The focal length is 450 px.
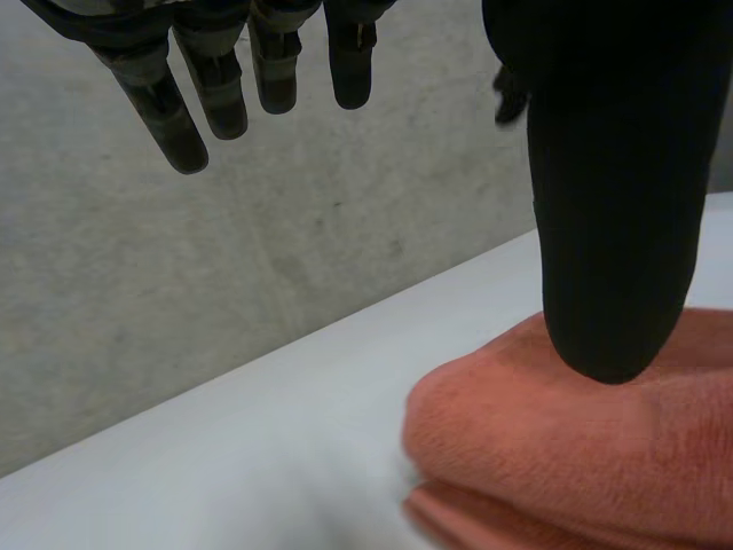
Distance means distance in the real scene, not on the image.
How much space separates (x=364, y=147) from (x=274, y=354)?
0.345 m

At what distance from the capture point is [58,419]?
54.4cm

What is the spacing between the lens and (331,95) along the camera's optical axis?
0.672 meters

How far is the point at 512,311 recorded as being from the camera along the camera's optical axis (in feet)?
1.595

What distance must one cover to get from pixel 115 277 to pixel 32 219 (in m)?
0.109

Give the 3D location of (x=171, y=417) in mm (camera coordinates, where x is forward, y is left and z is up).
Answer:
(529, 233, -165)

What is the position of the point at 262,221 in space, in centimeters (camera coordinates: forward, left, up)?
(64.1, 14.9, 8.1)

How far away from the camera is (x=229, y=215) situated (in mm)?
621

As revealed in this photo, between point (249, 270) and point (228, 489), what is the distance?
0.351 meters

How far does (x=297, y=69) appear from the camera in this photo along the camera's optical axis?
0.647 m

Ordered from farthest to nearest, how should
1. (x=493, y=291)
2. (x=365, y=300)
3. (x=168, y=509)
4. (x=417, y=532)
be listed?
1. (x=365, y=300)
2. (x=493, y=291)
3. (x=168, y=509)
4. (x=417, y=532)

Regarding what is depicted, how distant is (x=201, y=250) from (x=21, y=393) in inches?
10.48

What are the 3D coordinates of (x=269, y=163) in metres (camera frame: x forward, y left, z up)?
(0.640, 0.140, 0.165)

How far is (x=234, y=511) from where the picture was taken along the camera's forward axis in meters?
0.307

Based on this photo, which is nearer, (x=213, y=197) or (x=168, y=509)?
(x=168, y=509)

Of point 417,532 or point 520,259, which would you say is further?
point 520,259

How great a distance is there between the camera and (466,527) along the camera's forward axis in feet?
0.710

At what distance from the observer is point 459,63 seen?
0.772m

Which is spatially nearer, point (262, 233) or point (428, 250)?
point (262, 233)

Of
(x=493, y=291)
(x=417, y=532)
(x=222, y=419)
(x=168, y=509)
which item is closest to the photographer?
(x=417, y=532)

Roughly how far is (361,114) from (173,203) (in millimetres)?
310

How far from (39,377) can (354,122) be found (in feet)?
1.782

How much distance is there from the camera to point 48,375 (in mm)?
538
